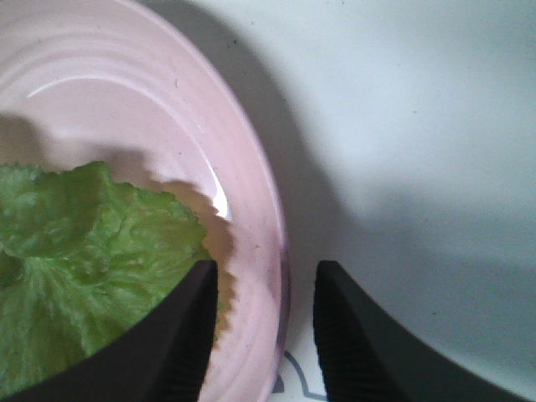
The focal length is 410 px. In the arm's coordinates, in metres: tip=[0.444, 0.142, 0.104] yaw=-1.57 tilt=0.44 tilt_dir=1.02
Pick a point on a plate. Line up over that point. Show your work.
Plate: at (103, 83)
Where the gripper would land: (283, 274)
Error right in the image ~ -0.086 m
Error up in the image ~ 0.063 m
Image right, in the arm's axes = (cos(yaw), sin(yaw)) = (cos(-1.57), sin(-1.57)) = (0.001, -1.000)
Image up, in the arm's axes = (-sin(yaw), cos(yaw)) = (1.000, 0.001)
Move = error right * image right + error up * image up = -0.086 * (0.001, -1.000) + 0.063 * (1.000, 0.001) = (0.063, 0.086) m
Target = tip + move = (0.444, 0.142) + (0.063, 0.086) = (0.507, 0.228) m
Length of the move = sqrt(0.063**2 + 0.086**2) = 0.107 m
Lined up before moving (within 0.02 m)? 0.107 >= 0.02, so no
